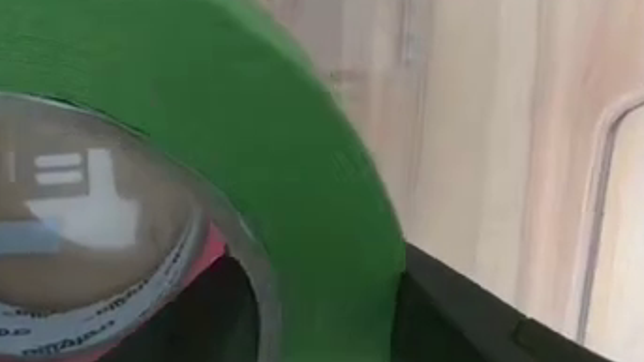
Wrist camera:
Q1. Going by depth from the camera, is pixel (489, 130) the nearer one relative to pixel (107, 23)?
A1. No

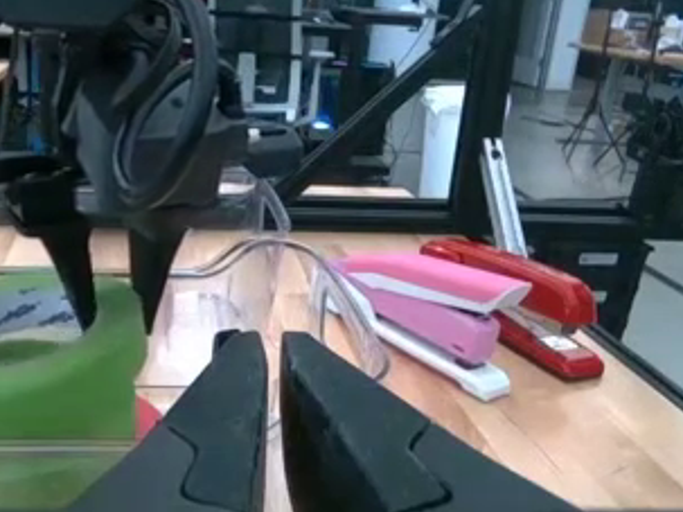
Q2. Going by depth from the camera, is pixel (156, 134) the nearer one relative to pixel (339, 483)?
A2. No

